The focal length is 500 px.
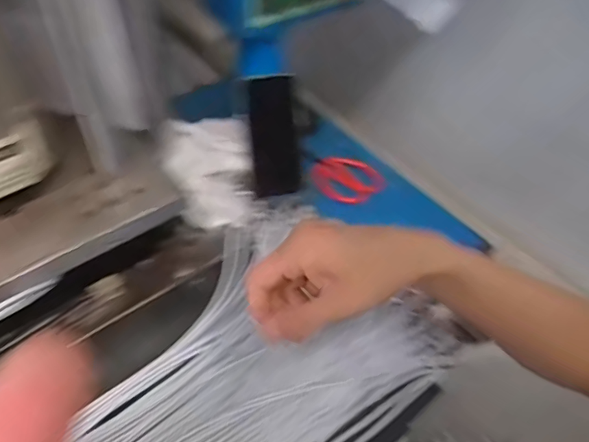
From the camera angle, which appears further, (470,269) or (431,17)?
(431,17)

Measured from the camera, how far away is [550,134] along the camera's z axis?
2.670 ft

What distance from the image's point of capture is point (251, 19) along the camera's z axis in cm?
51.7

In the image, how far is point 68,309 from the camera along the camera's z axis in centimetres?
50.5

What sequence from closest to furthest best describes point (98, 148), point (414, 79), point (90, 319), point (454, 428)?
1. point (98, 148)
2. point (90, 319)
3. point (414, 79)
4. point (454, 428)

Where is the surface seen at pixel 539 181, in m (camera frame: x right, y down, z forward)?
(0.515, -0.083, 1.057)

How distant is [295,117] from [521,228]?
0.575 metres

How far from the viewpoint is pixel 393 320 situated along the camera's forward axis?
0.508m

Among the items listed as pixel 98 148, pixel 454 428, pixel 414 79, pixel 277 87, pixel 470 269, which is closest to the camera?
pixel 470 269

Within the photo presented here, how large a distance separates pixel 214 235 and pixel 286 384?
202 mm

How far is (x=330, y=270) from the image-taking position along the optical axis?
34.3 centimetres

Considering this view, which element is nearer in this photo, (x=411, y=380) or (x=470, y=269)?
(x=470, y=269)

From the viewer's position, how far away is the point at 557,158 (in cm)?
88.7

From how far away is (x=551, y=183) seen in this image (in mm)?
1008

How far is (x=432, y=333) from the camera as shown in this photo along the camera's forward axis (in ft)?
1.697

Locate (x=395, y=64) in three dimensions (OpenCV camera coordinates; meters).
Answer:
(0.127, -0.195, 0.630)

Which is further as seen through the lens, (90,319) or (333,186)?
(333,186)

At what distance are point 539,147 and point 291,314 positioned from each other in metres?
0.717

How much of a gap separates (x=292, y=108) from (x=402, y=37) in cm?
14.8

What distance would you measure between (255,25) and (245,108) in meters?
0.103

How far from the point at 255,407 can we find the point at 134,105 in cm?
31.1

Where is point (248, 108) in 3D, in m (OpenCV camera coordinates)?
(-0.054, -0.133, 0.595)

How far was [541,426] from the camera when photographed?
3.289 feet
